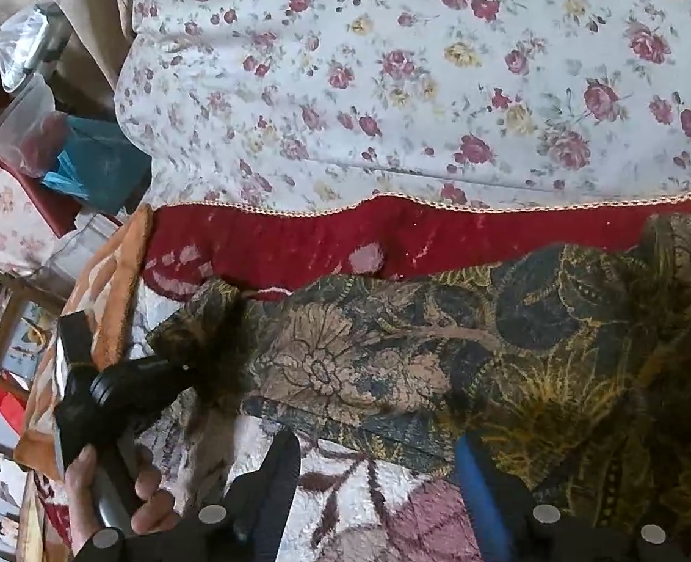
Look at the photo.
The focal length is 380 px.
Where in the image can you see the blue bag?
99,164
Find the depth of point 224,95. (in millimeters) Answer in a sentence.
The range from the camera to point 224,95 is 426 millimetres.
